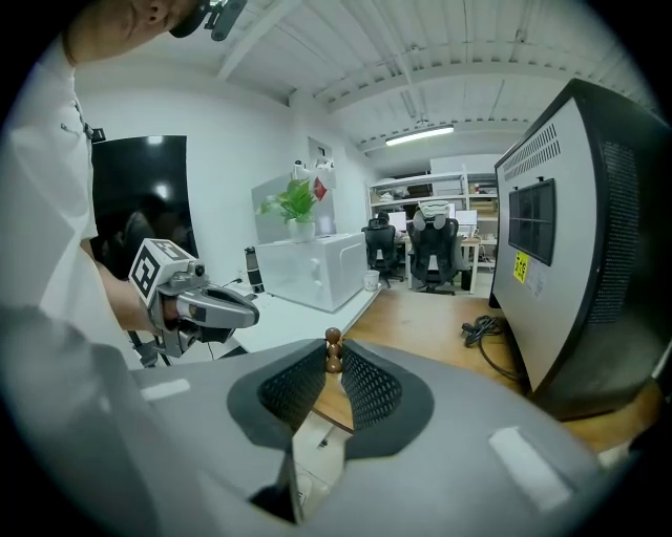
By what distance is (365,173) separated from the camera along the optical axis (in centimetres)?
326.3

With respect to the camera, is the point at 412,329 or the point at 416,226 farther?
the point at 416,226

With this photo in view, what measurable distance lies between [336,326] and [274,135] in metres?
1.933

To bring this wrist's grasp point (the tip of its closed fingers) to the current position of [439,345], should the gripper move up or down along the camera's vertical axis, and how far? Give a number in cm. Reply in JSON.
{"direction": "down", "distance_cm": 16.7}

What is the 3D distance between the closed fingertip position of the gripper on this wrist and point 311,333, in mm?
393

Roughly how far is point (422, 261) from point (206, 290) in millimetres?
1816

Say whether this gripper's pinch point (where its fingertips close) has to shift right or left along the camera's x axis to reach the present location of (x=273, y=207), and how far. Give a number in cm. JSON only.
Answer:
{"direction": "left", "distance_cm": 17.5}

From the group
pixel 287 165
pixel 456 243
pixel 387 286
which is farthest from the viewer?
pixel 387 286

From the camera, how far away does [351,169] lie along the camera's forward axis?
2682 mm

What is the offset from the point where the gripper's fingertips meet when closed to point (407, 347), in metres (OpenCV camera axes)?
(0.199, 0.173, 0.271)

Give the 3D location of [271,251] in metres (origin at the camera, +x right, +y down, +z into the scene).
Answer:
(-0.282, -0.056, 0.656)

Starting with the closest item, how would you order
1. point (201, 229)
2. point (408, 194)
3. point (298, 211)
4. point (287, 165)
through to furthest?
point (298, 211) < point (201, 229) < point (287, 165) < point (408, 194)

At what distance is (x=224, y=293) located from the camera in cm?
21.6

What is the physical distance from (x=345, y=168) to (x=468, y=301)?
8.454 ft

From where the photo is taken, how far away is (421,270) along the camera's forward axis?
5.329 feet

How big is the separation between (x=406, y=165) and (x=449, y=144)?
1.152 metres

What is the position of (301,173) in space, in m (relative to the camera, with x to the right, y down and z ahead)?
(-0.261, -0.680, 1.084)

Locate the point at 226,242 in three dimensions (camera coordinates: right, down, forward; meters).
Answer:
(-0.888, -0.171, 1.123)

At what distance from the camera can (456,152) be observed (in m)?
2.577

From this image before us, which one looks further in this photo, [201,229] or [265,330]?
[201,229]

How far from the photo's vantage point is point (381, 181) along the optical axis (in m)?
3.188

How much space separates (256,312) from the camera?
19.7 centimetres

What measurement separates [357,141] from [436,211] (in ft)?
9.236

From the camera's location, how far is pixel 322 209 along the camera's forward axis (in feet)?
4.343

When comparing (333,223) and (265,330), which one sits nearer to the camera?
(265,330)

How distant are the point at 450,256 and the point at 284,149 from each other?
2.129 m

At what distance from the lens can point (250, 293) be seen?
2.648 feet
